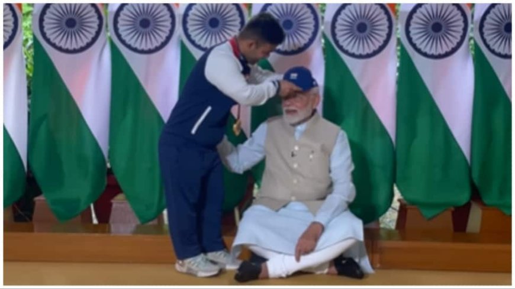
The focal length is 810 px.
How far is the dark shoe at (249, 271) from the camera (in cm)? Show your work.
Edges: (236, 272), (261, 272)
True span parallel to the image plane: about 9.5 cm
Apparent span = 261 - 236 = 25 px
Depth = focal length * true span / apparent span = 810 * 9.5 / 25 = 307.8 cm
